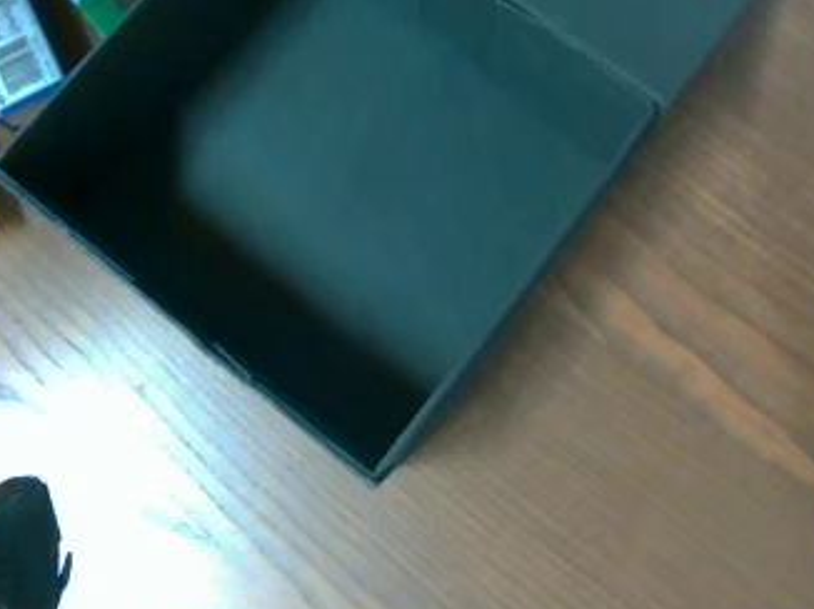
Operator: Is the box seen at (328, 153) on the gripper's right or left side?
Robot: Left, judging by the image.
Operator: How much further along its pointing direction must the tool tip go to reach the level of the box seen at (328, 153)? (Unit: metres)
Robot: Around 0.302 m to go.
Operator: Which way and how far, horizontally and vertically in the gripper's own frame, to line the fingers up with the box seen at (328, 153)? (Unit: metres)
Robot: The gripper should go 0.055 m left and 0.053 m down.
